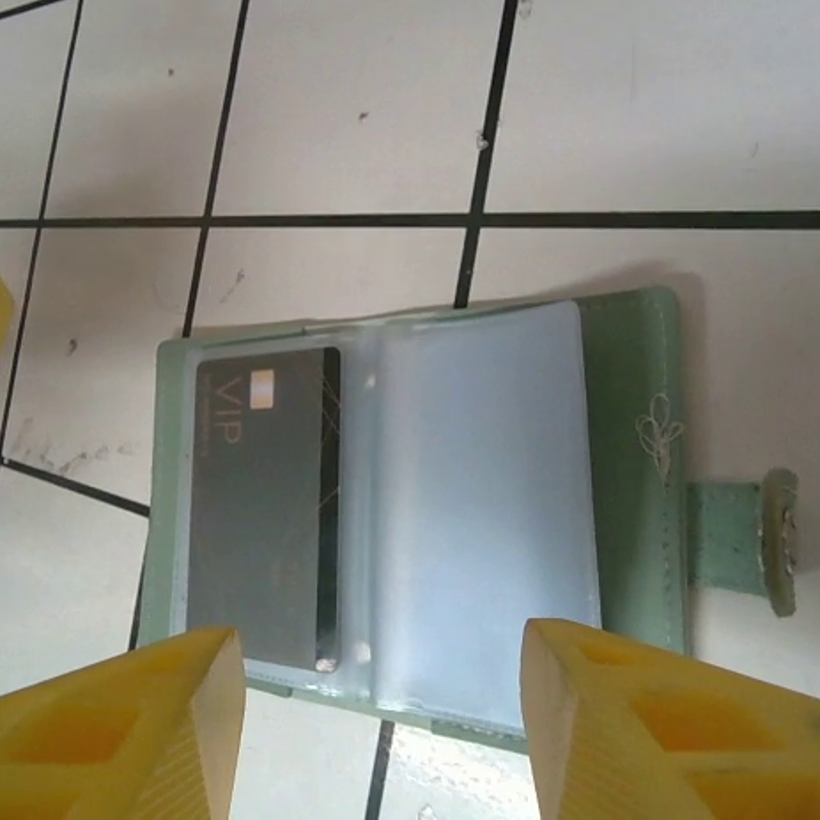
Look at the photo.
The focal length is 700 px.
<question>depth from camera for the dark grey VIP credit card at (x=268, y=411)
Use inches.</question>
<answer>Its depth is about 7.9 inches.</answer>
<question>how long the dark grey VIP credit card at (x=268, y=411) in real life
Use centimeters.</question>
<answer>It comes to about 8.6 centimeters.</answer>
